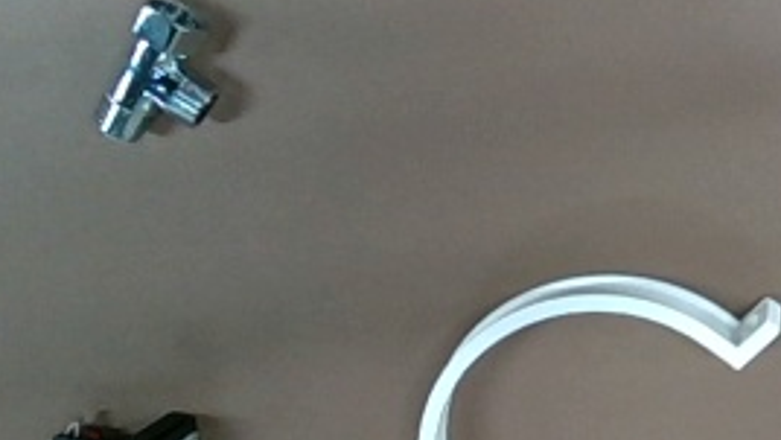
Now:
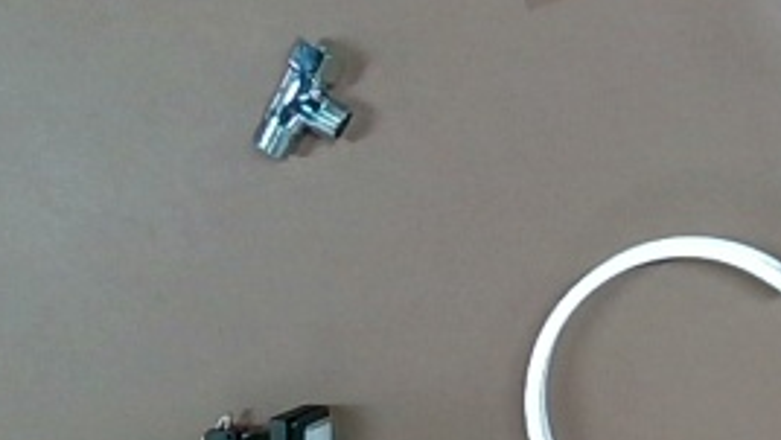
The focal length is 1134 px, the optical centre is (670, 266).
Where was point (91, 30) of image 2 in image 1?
out of view
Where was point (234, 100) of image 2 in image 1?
[67, 64]
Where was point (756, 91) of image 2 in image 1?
[722, 113]
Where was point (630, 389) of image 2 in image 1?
[542, 434]
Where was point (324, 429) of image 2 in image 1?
out of view
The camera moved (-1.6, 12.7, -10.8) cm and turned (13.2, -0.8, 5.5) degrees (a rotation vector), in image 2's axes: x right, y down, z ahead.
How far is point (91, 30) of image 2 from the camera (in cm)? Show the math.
In image 1: out of view, so can't triangulate
Estimated depth ≈ 55.8 cm
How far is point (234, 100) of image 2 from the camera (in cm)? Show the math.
In image 1: (67, 64)
Lens distortion: small
With the camera's turn undone = (67, 64) rotated by (-13.2, 0.8, -5.5) degrees = (88, 384)
Parallax in y = 384 − 100 = 284 px
Pixels from centre = 384 − 266 = 118 px
Depth = (focal length × move down − pixels from centre × move ahead) / parallax = (1134 × 12.7 − 118 × (-10.8)) / 284 = (14401.8 − (-1274.4)) / 284 = 15676.2 / 284 = 55.2 cm
